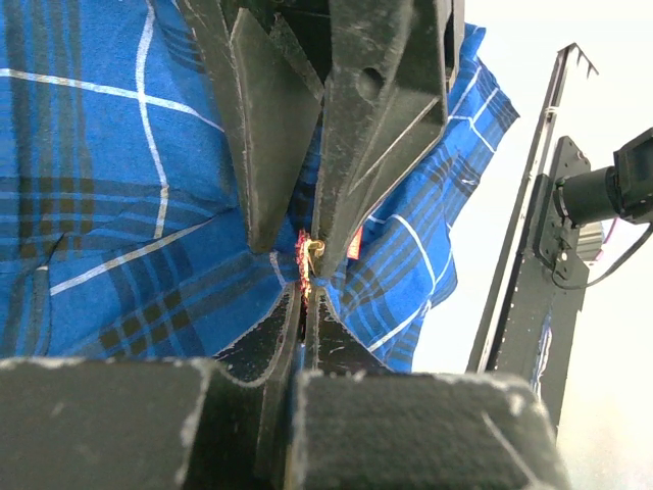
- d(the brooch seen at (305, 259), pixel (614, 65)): 29.0 inches.
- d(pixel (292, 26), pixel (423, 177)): 6.7 inches.
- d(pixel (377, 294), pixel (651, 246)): 25.1 inches.
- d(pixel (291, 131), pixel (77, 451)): 5.5 inches.
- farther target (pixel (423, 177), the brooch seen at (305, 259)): Pixel (423, 177).
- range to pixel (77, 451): 1.2 inches.
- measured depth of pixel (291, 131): 6.1 inches.
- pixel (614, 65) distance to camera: 24.7 inches.
